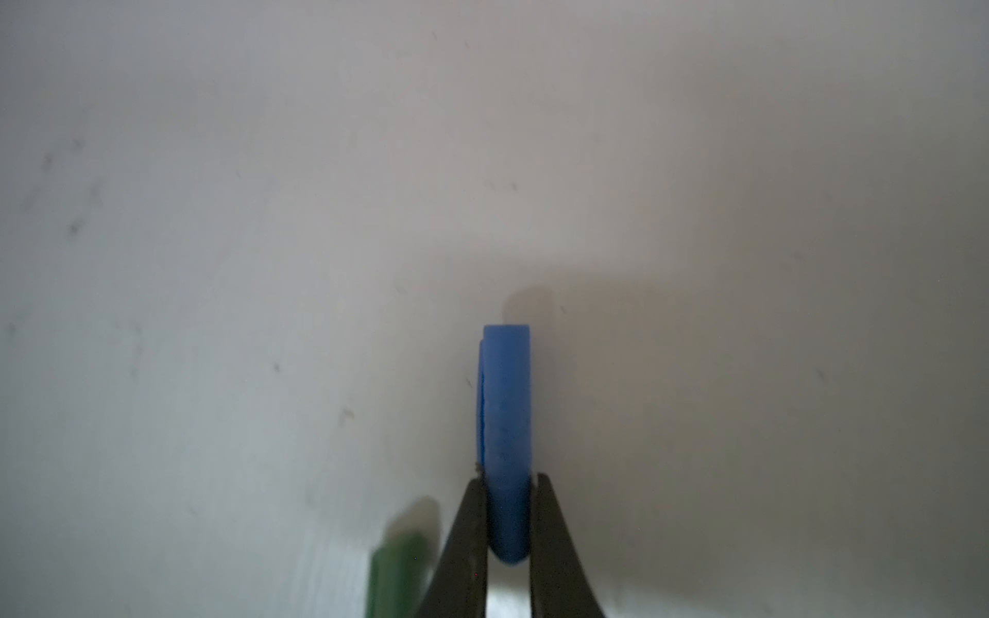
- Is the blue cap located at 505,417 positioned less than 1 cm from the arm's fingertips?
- no
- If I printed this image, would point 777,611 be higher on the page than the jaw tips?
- no
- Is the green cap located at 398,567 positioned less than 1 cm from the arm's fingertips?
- no
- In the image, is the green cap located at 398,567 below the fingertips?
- yes
